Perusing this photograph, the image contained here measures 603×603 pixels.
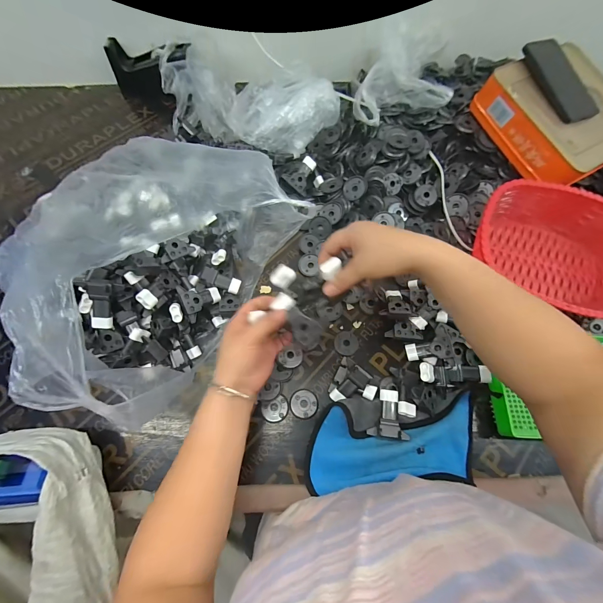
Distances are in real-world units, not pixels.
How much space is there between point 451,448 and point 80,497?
464 millimetres

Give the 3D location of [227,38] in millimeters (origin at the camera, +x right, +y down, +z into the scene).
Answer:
(-159, -563, 612)

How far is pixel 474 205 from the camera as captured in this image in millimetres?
528

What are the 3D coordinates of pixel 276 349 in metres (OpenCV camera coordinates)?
(-0.033, 0.063, 0.378)

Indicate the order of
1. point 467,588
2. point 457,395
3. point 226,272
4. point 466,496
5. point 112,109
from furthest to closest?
point 112,109 > point 226,272 > point 457,395 > point 466,496 > point 467,588

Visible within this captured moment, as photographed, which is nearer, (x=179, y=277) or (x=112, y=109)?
(x=179, y=277)

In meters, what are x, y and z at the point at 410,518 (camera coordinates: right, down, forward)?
(0.088, 0.174, 0.229)

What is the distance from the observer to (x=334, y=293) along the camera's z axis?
33.2 centimetres

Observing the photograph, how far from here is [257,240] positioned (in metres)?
0.48

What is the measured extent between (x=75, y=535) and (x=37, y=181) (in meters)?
0.67

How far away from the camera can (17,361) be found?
0.790ft

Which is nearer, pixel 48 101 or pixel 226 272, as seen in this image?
pixel 226 272

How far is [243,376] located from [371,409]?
0.20 metres

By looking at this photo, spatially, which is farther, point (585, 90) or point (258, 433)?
point (585, 90)

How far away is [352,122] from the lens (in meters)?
0.59

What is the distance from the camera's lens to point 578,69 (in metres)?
0.53

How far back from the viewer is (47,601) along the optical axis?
32.2 centimetres

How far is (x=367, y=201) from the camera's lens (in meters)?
0.53

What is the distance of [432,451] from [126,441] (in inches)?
16.72

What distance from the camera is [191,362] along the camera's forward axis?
0.44m

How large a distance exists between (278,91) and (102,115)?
1.549ft

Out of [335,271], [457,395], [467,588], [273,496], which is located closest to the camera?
[467,588]

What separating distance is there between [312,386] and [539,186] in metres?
0.47
